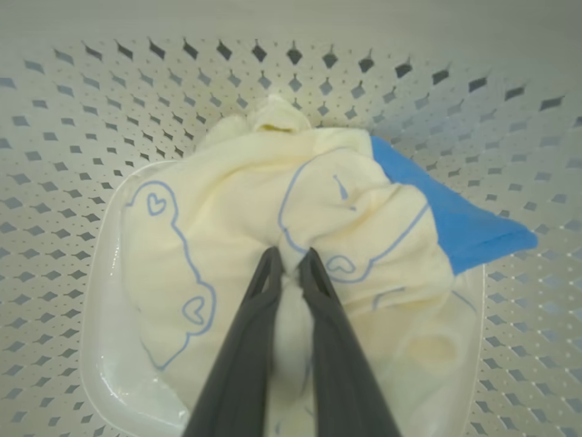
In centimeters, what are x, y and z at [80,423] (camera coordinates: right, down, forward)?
(-12.5, 12.2, 17.4)

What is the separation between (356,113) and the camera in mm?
121

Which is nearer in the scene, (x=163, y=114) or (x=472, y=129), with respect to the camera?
(x=472, y=129)

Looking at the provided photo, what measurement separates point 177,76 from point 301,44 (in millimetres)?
56

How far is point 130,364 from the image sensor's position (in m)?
0.183

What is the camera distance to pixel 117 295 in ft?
0.611

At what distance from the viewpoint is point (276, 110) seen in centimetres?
12.0

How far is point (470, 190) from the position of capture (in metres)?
0.135

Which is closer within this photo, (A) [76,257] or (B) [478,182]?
(B) [478,182]

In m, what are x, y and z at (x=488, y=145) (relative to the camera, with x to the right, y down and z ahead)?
(0.074, -0.027, 0.108)

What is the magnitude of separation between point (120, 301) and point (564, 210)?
22.7 cm

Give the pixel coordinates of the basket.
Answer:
(27, 152)

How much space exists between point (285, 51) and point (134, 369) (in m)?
0.196

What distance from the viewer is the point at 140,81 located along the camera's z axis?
12.3 centimetres

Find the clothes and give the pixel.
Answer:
[233,200]

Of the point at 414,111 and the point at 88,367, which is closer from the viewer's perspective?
the point at 414,111

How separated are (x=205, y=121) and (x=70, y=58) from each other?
5.9cm

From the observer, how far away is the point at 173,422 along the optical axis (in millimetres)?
179

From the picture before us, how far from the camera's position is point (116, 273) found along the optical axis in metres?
0.187
